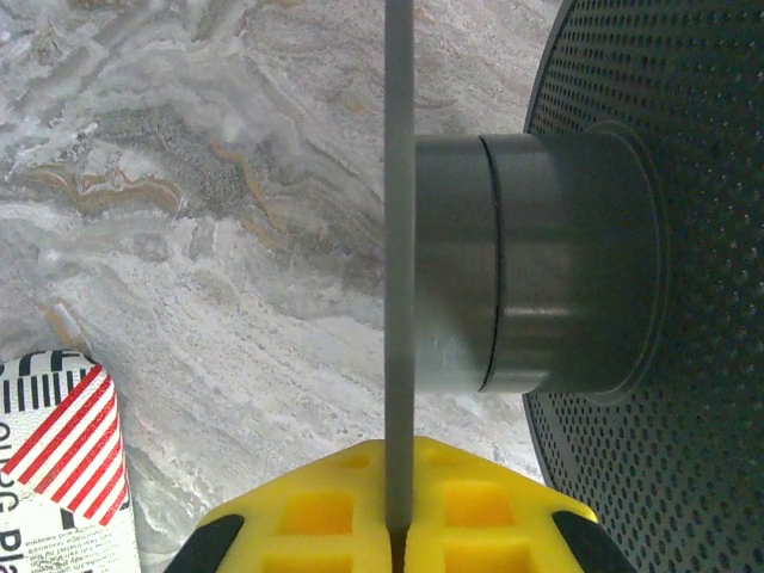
Query: After a 5 cm push forward along its pointing axis, is the end effector still shy of the spool near 573,263?
Result: No
Query: Before approaching the spool near 573,263, how far must I move horizontally and vertically to be lined up? Give it in cm. Just the number. Count right and up as positive.
Result: (4.0, 3.2)
